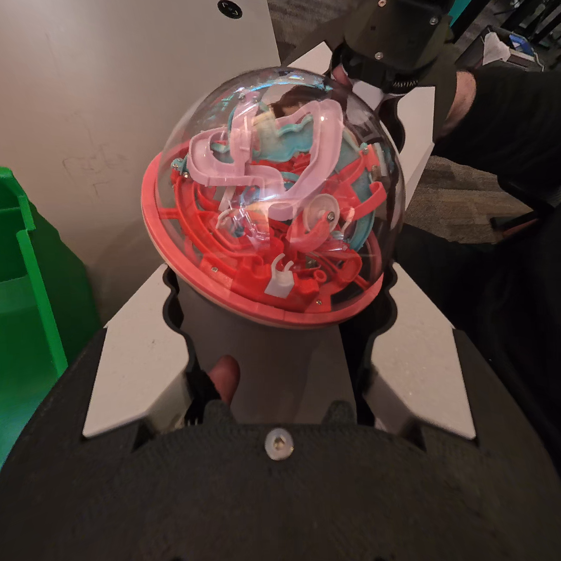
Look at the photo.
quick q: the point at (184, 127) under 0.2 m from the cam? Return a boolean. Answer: True
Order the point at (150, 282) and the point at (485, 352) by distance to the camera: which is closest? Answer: point at (150, 282)
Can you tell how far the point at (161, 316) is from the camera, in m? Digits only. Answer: 0.087
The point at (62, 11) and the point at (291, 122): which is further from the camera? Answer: point at (62, 11)
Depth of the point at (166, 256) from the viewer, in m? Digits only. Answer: 0.102
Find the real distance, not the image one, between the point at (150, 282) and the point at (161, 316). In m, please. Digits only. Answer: 0.027
